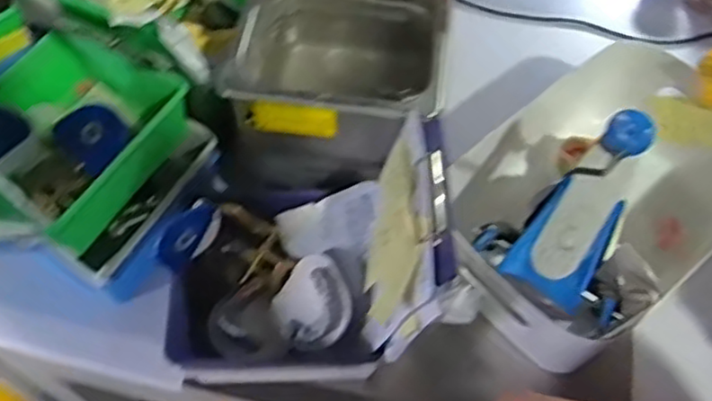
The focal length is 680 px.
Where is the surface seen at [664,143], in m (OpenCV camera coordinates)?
(0.324, -0.060, 0.718)

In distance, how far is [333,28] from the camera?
0.650 m

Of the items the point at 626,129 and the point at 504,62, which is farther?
the point at 504,62

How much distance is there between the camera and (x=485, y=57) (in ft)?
2.968

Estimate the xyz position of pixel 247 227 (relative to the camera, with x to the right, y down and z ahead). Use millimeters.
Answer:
(-94, 24, 595)

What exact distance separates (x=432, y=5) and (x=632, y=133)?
20.6 cm

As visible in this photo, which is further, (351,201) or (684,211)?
(684,211)

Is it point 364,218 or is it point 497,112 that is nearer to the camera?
point 364,218

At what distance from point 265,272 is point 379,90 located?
0.611ft

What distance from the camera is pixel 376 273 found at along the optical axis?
1.740 ft

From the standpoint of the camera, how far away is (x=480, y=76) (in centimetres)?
92.7

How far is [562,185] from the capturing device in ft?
1.751

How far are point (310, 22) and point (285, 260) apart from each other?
22.4 cm

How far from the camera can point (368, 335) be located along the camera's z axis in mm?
552

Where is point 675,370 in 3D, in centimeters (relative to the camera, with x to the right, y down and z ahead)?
(29.6, 15.8, 63.4)

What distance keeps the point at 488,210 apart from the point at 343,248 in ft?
0.676

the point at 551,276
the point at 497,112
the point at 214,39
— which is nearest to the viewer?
the point at 551,276

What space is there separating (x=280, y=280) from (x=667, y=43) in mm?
562

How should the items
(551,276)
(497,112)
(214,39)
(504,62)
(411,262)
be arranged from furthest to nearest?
(504,62)
(497,112)
(214,39)
(551,276)
(411,262)

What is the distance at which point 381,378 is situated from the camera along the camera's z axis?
0.627m

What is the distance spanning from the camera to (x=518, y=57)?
0.889 metres

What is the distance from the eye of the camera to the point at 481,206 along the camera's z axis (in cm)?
73.5
